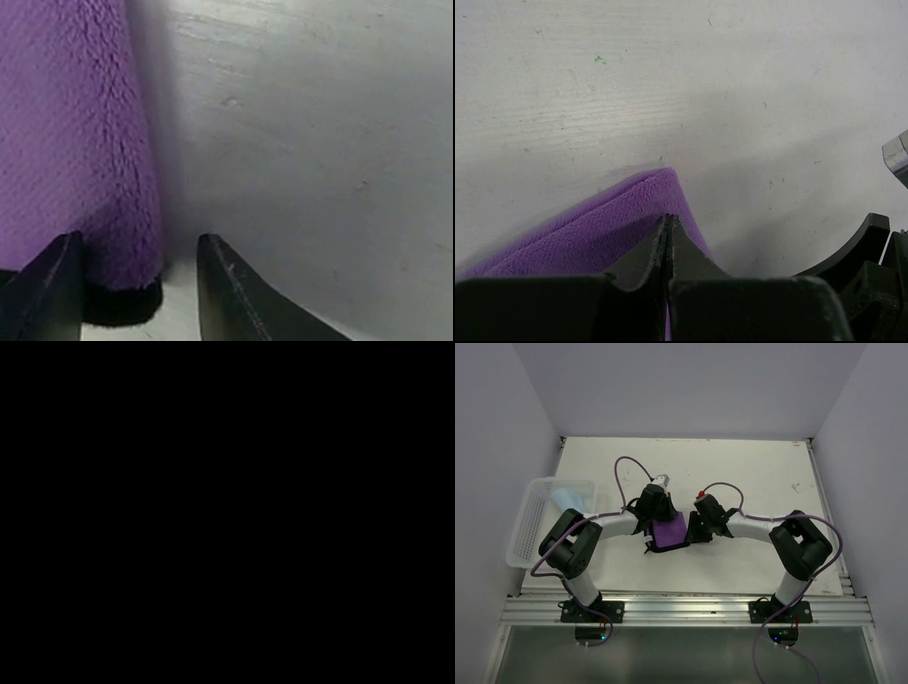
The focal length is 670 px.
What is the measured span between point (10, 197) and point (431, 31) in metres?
0.103

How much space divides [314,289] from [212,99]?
47 millimetres

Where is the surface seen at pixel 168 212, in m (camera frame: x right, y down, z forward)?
(-0.013, 0.010, 0.153)

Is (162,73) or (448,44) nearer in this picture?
(448,44)

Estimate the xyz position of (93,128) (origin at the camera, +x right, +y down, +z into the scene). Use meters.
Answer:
(-0.029, -0.009, 0.142)

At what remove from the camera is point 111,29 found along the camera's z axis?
131 mm

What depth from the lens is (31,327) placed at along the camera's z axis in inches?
3.47

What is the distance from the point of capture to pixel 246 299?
103mm

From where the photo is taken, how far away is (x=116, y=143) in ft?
0.468

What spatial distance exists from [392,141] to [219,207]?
0.040 metres

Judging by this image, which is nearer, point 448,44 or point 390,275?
point 448,44

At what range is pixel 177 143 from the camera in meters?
0.143

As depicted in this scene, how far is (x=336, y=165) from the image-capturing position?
0.433 ft

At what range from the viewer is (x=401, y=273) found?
0.138 metres

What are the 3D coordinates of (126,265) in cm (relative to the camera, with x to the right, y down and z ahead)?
(-2.4, 2.2, 15.6)

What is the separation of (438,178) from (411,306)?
3.0cm

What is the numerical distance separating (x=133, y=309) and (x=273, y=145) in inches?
2.22

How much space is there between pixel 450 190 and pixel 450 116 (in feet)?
0.048

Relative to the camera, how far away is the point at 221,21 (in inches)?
4.97

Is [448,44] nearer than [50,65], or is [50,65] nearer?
[448,44]

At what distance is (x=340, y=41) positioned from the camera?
0.120 meters
